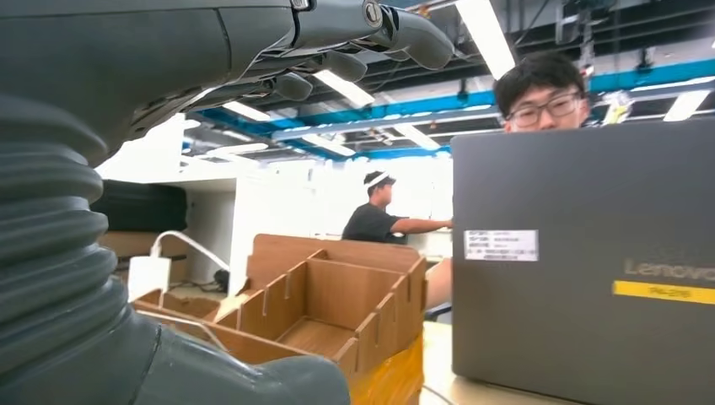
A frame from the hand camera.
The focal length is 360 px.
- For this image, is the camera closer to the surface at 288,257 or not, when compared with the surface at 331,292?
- no
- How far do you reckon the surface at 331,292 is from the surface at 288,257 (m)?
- approx. 0.071 m
